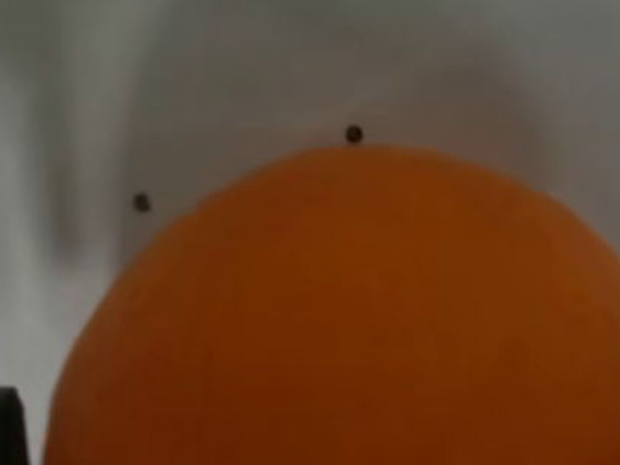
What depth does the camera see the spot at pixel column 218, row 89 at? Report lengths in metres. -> 0.137 m
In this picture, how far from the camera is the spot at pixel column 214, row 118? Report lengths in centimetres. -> 13.8 cm
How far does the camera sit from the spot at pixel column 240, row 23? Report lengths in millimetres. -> 133 mm
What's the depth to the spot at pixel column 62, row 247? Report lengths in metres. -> 0.147 m
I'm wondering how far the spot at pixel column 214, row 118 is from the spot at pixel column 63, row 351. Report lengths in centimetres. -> 4.8 cm
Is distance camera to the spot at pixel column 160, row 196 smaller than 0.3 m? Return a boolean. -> true
